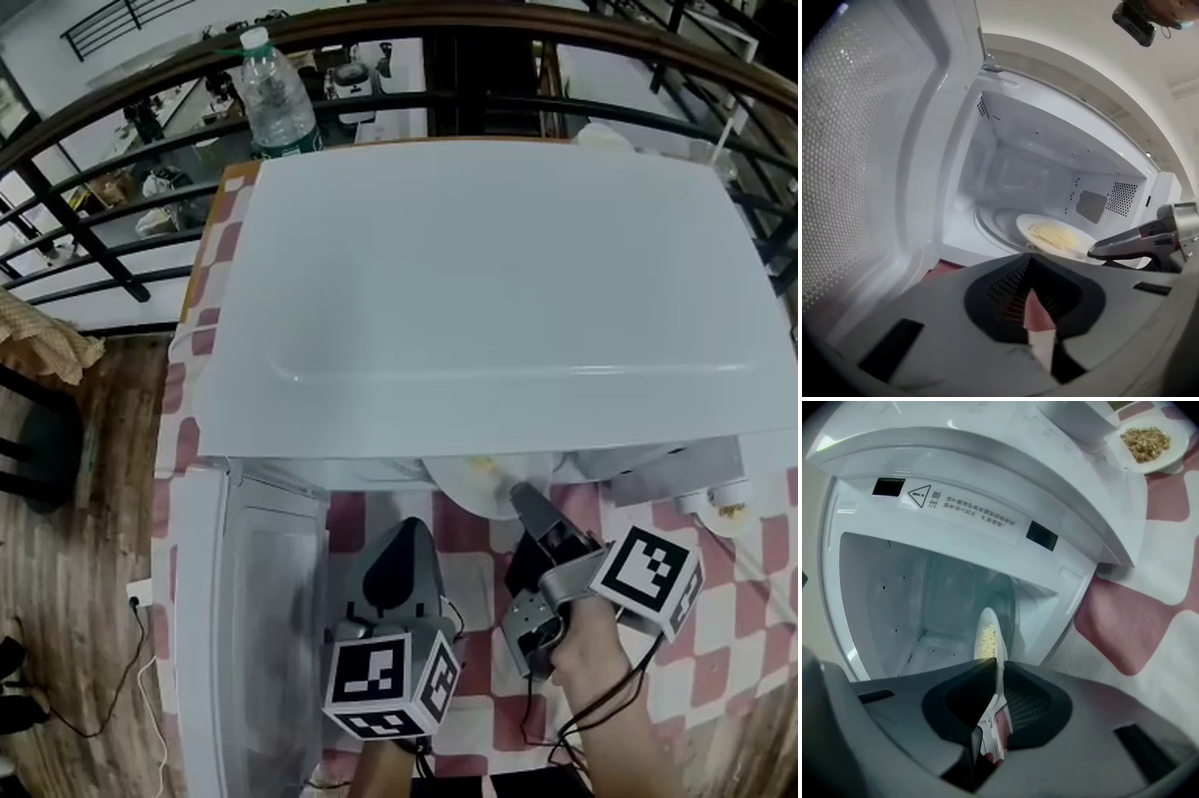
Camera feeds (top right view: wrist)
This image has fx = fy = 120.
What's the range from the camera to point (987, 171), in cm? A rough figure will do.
35 cm
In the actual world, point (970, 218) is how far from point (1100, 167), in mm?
299 mm
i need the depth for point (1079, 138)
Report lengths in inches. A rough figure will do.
5 in
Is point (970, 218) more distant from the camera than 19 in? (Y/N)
N
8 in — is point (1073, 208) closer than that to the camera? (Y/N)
N
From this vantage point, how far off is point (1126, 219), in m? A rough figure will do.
0.13 m
